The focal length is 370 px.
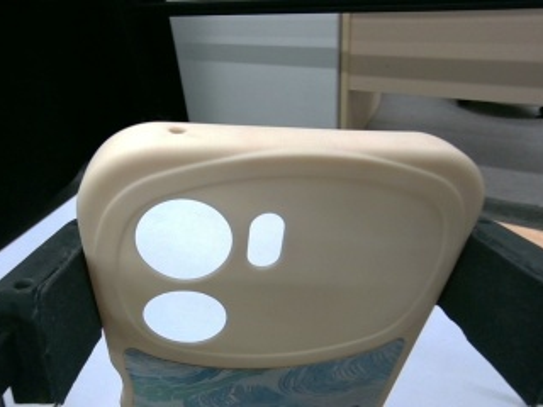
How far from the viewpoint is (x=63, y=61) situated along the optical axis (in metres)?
1.228

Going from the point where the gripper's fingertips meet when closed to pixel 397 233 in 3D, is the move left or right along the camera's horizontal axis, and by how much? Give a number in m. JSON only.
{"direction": "right", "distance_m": 0.025}

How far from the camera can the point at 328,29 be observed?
4.329 feet

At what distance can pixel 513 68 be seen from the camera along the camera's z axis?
1.176 metres

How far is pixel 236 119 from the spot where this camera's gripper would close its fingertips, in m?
1.707

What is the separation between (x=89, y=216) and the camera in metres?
0.063

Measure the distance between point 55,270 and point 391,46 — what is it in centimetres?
141.3

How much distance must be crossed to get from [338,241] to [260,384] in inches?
1.75

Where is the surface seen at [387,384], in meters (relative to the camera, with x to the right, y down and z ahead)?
(0.030, 0.048, 0.100)

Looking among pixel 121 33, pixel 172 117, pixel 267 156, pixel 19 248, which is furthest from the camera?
pixel 172 117

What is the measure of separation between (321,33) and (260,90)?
0.370 metres

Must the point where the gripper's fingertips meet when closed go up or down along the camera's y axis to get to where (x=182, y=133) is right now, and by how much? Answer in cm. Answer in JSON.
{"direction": "up", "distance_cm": 1.9}

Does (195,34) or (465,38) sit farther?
(195,34)

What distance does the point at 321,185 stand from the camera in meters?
0.067

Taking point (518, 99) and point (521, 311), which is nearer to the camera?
point (521, 311)

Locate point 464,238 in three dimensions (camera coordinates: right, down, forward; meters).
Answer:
(0.039, 0.007, 0.079)

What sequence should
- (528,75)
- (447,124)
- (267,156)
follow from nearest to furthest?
1. (267,156)
2. (528,75)
3. (447,124)

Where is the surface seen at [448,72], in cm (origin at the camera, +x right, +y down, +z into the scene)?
(58.0, -43.4, 126.0)

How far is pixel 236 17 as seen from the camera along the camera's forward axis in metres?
1.442

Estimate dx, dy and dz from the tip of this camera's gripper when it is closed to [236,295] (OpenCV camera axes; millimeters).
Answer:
(-7, 13, -35)

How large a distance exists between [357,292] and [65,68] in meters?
1.464

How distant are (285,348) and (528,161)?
1774 mm

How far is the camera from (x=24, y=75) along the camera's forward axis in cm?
110.3

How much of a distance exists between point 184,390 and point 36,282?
0.050m

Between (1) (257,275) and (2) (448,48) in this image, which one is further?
(2) (448,48)

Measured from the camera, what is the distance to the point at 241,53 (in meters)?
1.522

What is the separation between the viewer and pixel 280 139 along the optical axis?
0.065 meters
